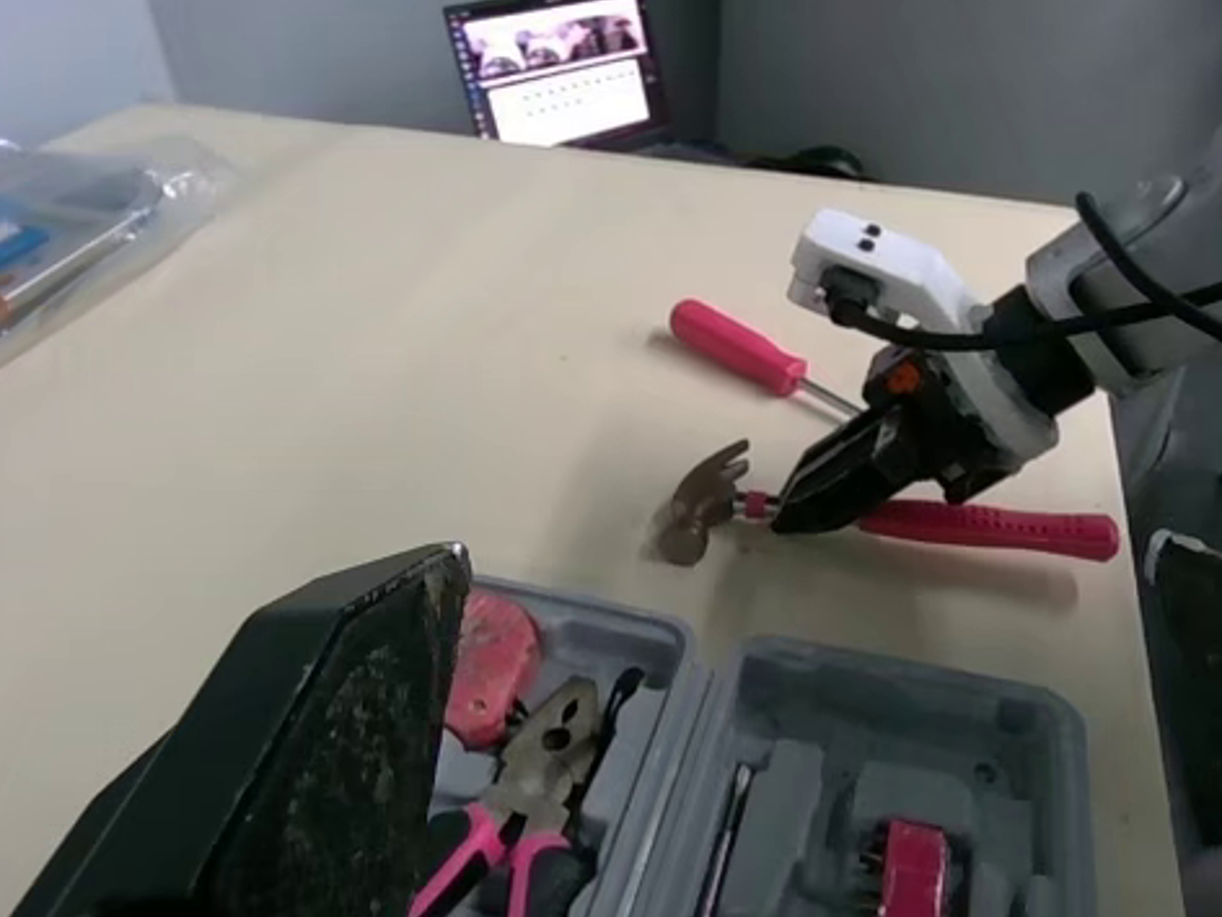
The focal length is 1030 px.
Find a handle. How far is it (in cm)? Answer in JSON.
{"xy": [1088, 537], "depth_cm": 39.0}
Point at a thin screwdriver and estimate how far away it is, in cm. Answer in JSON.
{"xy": [702, 327], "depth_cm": 52.3}
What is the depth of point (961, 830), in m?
0.288
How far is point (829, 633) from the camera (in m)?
0.374
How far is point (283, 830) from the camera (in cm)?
6.1
